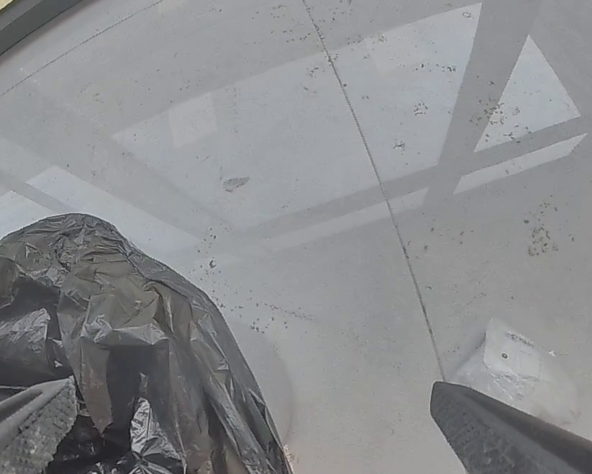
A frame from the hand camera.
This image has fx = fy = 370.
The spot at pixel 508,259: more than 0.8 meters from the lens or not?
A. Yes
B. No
B
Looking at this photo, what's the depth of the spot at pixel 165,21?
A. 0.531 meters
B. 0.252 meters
A
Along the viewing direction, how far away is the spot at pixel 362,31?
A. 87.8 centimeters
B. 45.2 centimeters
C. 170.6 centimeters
B
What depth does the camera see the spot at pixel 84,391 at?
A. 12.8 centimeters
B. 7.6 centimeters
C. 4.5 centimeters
A
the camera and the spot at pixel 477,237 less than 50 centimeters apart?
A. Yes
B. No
A
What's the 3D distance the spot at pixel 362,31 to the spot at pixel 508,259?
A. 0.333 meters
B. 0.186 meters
A
